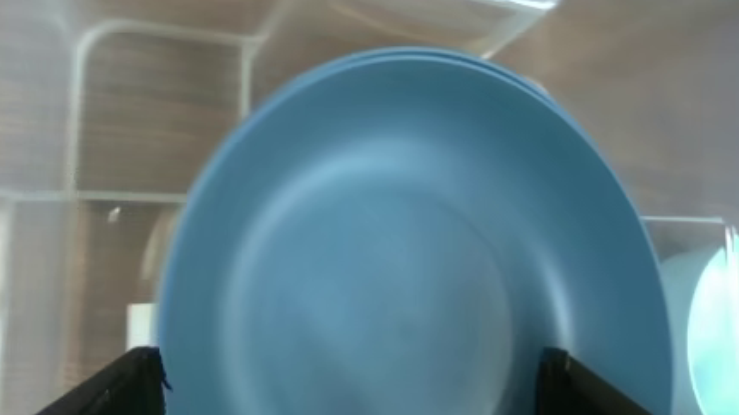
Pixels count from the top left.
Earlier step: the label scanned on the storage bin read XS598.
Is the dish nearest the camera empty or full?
It is empty.
Work out how far the blue bowl located at (x=402, y=295) is from point (x=631, y=67). In mm, please. Just the number.
215
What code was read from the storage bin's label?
XS598
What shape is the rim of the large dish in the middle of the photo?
The rim is round.
I want the one farther from the camera, point (x=609, y=112) or point (x=103, y=323).
point (x=609, y=112)
How far is point (x=258, y=400) to point (x=103, y=323) (mm)? Just the number.
71
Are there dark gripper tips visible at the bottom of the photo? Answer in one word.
Yes
Range to the blue bowl located at (x=402, y=295) (mm)? Just the number.
247
